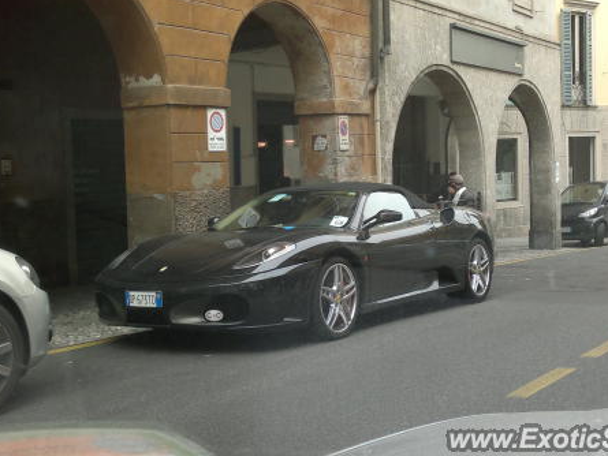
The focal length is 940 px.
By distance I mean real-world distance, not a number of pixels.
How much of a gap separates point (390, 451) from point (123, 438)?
24.2 inches

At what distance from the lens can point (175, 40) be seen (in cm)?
1104

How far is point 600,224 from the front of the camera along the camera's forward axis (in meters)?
22.6

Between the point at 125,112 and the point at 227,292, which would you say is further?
the point at 125,112

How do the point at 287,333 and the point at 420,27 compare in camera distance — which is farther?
the point at 420,27

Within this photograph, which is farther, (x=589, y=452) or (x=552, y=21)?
(x=552, y=21)

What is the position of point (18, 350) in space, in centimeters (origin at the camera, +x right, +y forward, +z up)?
(-171, 569, -73)

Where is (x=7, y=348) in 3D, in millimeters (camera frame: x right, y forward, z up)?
(-1747, 5604, -713)

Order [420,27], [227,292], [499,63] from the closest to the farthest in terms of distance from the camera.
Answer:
1. [227,292]
2. [420,27]
3. [499,63]

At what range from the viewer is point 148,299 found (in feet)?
23.7

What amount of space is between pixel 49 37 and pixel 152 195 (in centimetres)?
405

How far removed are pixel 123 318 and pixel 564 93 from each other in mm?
23395

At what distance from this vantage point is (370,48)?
1496 centimetres

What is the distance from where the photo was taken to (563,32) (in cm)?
2824

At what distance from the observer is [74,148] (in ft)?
45.9

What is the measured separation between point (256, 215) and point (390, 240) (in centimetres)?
129

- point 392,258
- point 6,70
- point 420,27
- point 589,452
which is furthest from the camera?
point 420,27

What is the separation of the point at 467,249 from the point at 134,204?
4001 mm

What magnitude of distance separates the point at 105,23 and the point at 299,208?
3.74 meters

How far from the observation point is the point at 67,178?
13.8 meters

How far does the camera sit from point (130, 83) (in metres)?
11.1

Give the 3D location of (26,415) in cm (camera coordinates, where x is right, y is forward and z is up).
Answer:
(-160, 548, -108)

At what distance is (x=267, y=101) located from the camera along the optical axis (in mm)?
18097
